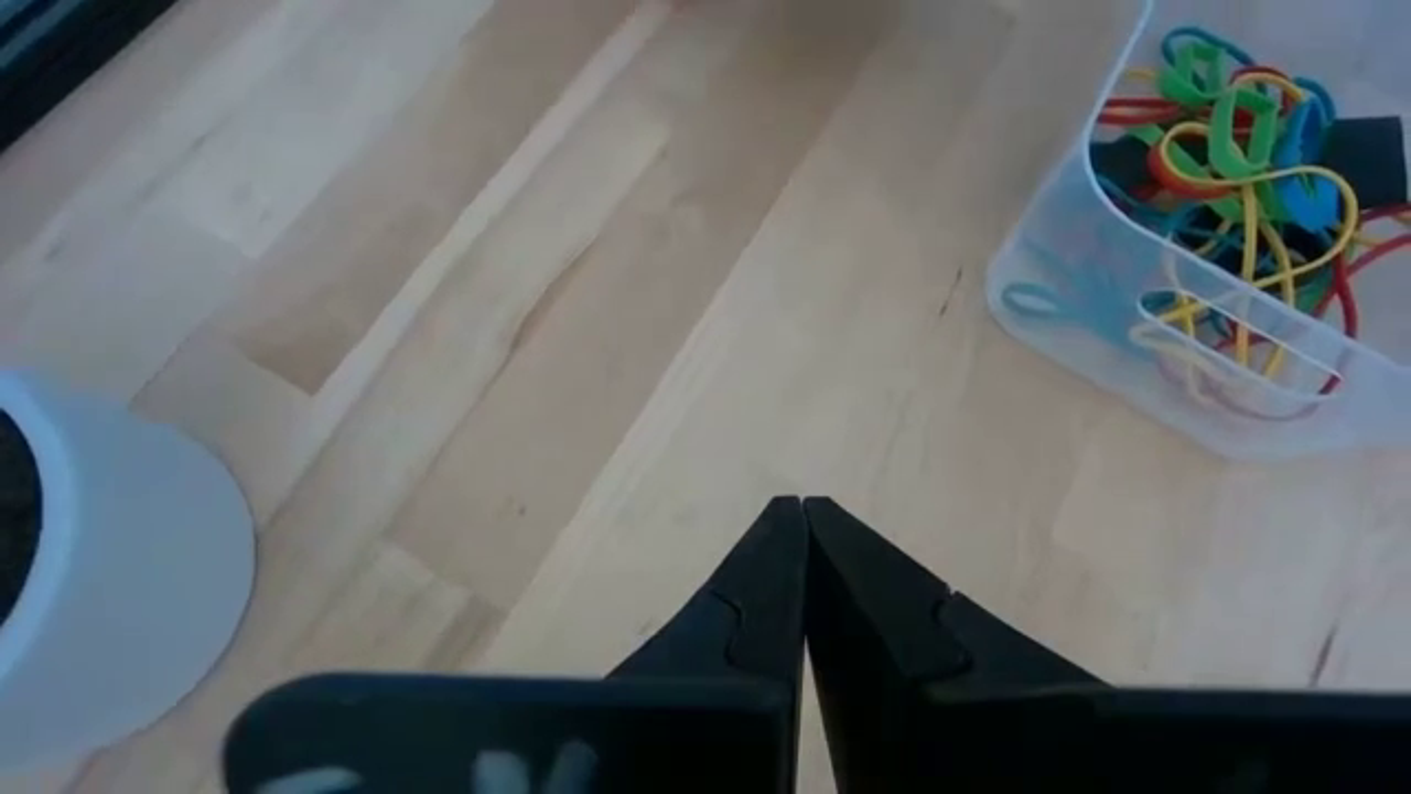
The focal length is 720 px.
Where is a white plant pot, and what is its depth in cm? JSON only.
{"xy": [89, 561], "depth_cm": 15.1}
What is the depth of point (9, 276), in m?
0.23
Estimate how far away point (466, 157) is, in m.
0.27
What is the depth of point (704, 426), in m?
0.24
